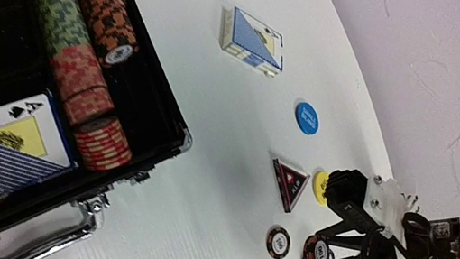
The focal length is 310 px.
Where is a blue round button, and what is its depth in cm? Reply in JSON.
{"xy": [308, 120], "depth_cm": 44.8}
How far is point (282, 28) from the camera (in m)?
0.482
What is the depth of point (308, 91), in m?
0.476
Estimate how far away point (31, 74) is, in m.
0.218
